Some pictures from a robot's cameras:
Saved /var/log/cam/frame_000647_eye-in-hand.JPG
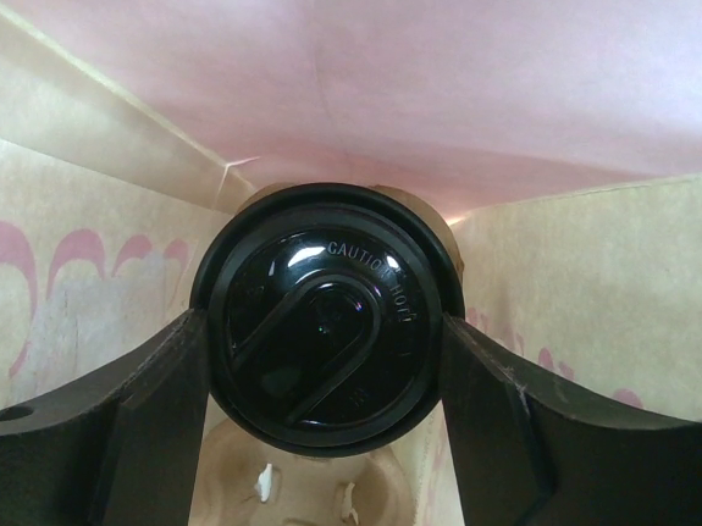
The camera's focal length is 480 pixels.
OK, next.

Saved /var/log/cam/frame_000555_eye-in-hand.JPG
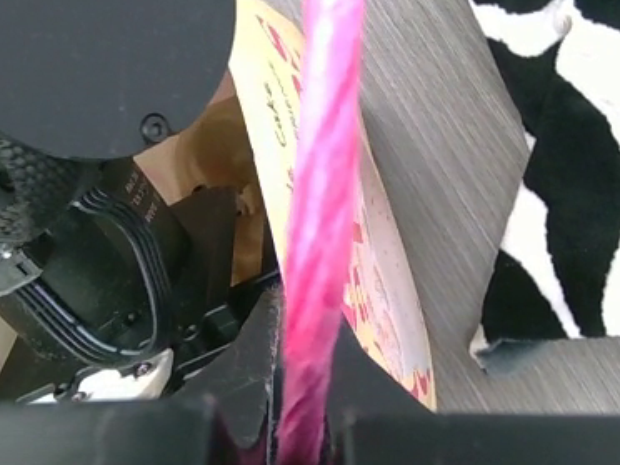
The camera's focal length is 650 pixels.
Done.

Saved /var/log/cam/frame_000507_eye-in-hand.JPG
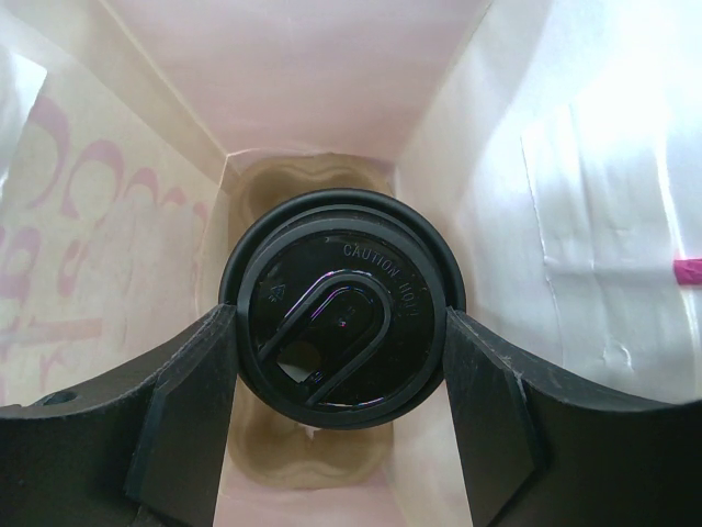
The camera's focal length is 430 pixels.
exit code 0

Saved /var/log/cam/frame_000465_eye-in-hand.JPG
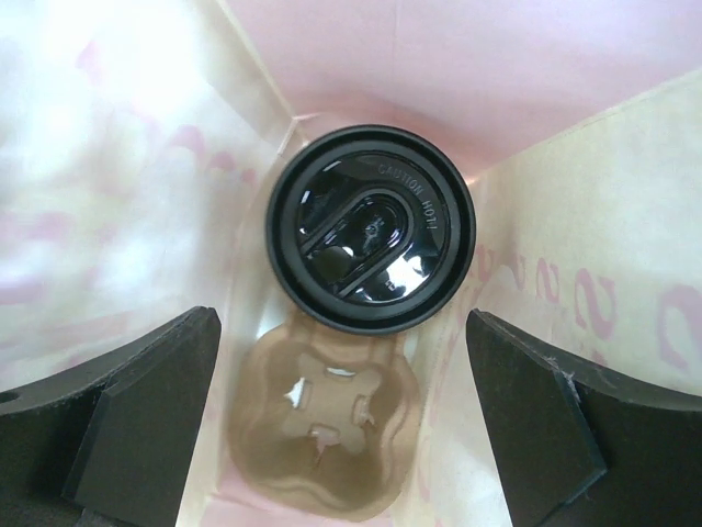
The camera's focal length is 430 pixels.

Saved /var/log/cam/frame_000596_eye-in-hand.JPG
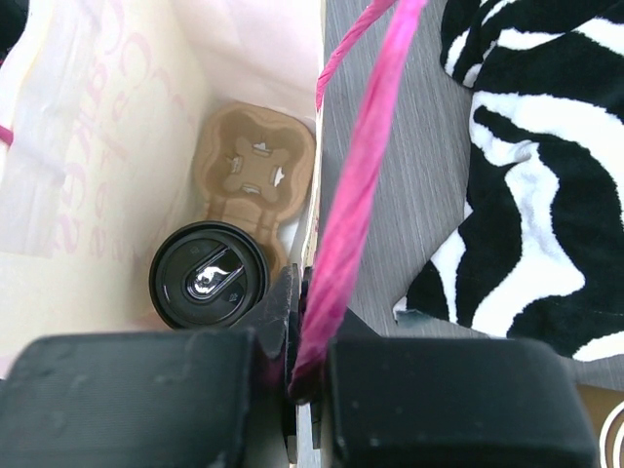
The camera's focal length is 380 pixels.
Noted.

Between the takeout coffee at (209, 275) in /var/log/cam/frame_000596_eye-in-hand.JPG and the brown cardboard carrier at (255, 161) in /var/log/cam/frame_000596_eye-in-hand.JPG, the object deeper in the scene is the brown cardboard carrier.
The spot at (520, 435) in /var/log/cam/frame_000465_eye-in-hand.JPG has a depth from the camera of 10.5cm.
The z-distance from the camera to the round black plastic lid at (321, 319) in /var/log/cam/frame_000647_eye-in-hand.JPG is 14.2cm.
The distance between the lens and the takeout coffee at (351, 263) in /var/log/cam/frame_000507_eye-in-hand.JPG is 14.1cm.
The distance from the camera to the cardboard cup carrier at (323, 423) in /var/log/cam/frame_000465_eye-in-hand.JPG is 24.8cm.
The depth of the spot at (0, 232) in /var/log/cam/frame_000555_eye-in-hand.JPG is 16.1cm.
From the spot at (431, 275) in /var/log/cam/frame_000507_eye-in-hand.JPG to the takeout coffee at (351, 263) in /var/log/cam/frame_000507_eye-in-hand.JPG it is 2.6cm.
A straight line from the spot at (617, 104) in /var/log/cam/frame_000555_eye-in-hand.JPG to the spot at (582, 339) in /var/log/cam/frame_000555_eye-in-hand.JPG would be 13.6cm long.
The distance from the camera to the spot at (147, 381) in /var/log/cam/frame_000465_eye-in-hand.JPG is 9.6cm.
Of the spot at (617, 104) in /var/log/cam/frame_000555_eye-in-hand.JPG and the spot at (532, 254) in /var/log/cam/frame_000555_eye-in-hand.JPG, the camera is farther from the spot at (532, 254) in /var/log/cam/frame_000555_eye-in-hand.JPG.
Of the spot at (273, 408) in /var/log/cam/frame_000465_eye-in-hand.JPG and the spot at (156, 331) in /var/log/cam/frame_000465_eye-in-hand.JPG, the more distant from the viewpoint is the spot at (273, 408) in /var/log/cam/frame_000465_eye-in-hand.JPG.
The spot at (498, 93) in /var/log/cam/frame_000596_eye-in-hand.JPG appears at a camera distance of 33.0cm.
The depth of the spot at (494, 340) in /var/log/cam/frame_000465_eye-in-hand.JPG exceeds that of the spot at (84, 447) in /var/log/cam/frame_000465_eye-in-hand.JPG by 4.9cm.
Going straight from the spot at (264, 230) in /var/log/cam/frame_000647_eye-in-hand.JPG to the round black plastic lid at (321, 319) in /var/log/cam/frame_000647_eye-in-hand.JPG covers 3.1cm.
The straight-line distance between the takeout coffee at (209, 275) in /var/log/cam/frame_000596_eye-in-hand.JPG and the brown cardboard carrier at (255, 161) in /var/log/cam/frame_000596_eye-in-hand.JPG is 13.6cm.
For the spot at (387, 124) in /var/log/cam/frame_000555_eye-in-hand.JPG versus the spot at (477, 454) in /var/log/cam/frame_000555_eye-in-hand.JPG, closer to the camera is the spot at (477, 454) in /var/log/cam/frame_000555_eye-in-hand.JPG.
